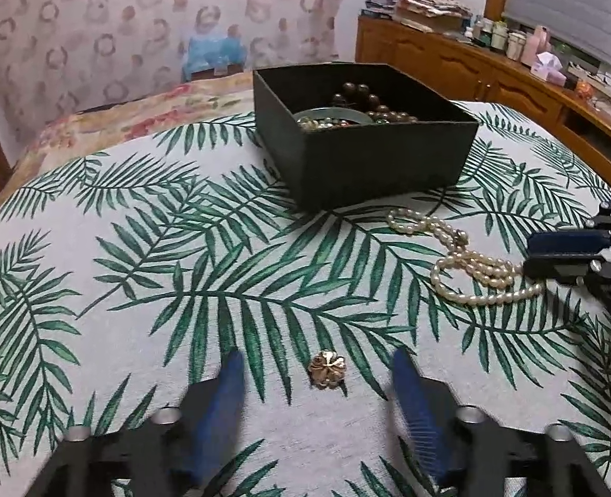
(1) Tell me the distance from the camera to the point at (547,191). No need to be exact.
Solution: The point at (547,191) sits about 24 cm away.
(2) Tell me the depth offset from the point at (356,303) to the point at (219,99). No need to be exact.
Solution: Around 91 cm deeper.
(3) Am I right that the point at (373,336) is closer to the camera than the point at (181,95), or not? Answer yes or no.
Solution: Yes
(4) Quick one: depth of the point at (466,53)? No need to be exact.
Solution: That's 117 cm.
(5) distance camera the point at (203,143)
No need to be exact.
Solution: Somewhere near 26 cm.
